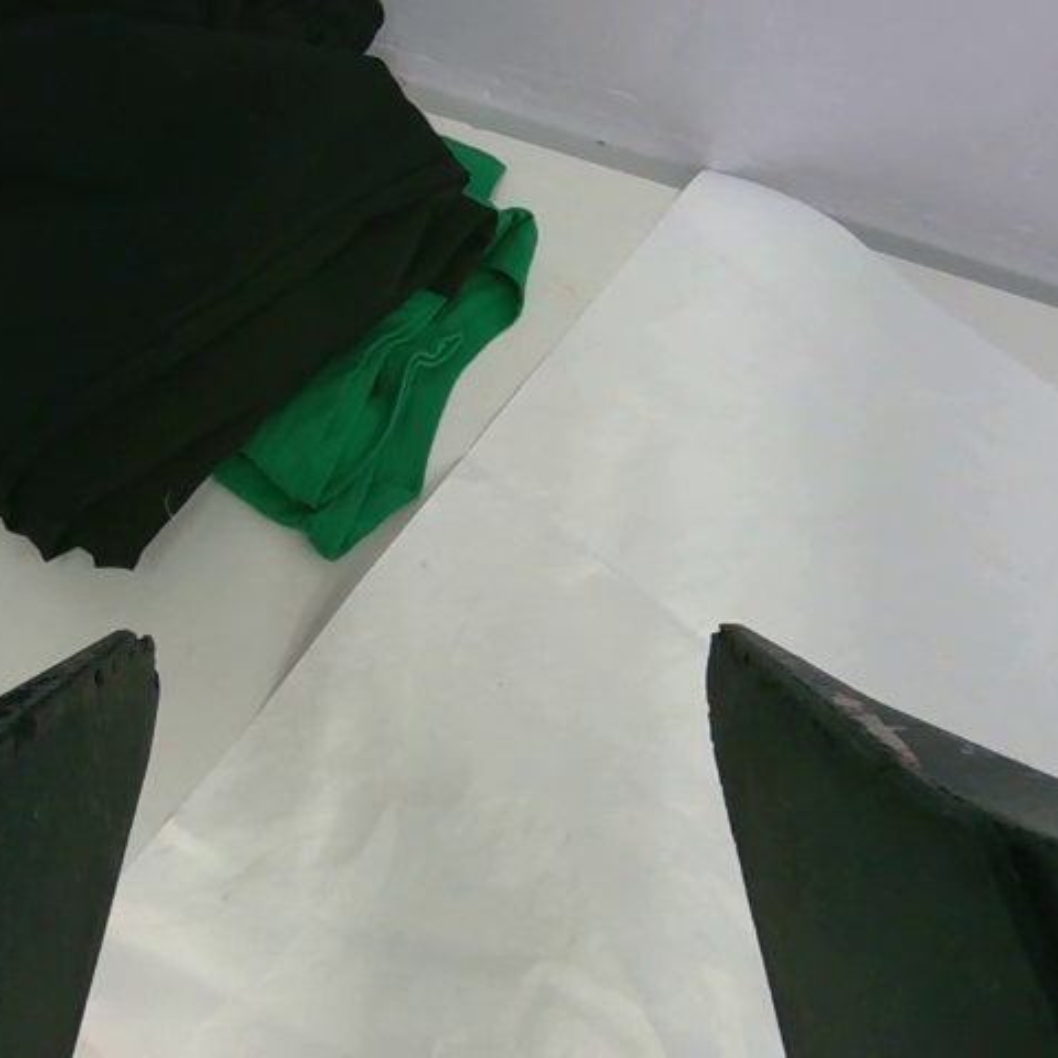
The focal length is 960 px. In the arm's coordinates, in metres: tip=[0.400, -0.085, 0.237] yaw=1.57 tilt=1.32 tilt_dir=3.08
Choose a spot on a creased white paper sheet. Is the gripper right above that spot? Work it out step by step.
Creased white paper sheet: pixel (435, 882)
Going straight down, the gripper lands at: (297, 829)
Offset right in the picture ≈ 0.051 m
Offset up in the picture ≈ -0.018 m
Picture right, in the arm's axes = (cos(yaw), sin(yaw)) = (cos(1.57), sin(1.57)) = (0.001, 1.000)
Picture up, in the arm's axes = (-sin(yaw), cos(yaw)) = (-1.000, 0.001)
Move = offset right * picture right + offset up * picture up = 0.051 * (0.001, 1.000) + (-0.018) * (-1.000, 0.001) = (0.018, 0.051) m
Goal = tip + move = (0.400, -0.085) + (0.018, 0.051) = (0.418, -0.034) m
Distance to move = sqrt(0.018^2 + 0.051^2) = 0.054 m
Lined up (within 0.02 m)? 0.054 >= 0.02, so no
